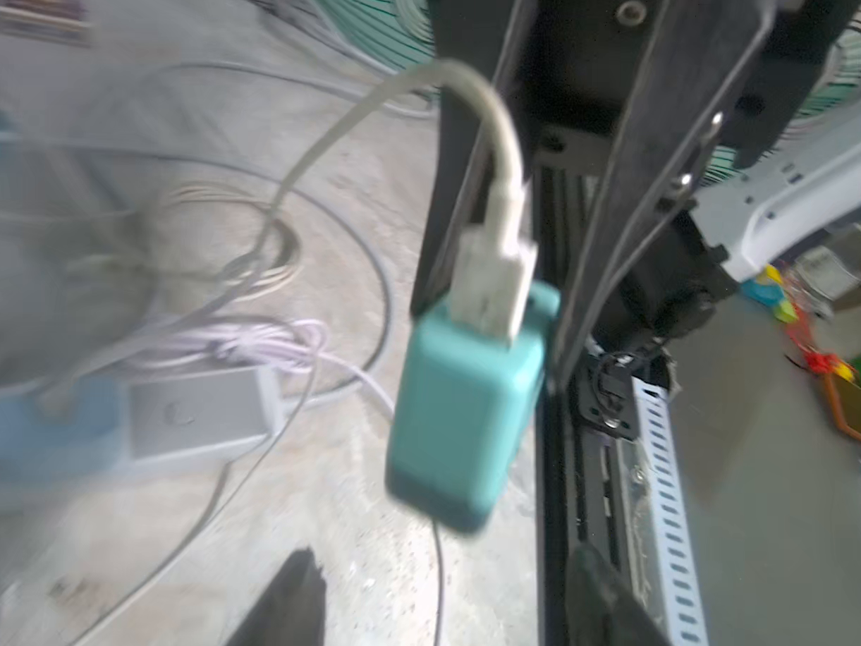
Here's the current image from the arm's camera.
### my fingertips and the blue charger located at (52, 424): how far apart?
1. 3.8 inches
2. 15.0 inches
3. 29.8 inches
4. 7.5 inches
4.

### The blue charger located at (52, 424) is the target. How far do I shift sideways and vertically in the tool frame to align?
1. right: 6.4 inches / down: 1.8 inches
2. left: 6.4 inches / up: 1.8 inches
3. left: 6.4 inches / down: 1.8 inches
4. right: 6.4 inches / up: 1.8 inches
3.

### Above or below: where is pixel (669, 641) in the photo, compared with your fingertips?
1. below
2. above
1.

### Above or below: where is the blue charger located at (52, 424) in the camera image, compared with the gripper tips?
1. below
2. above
2.

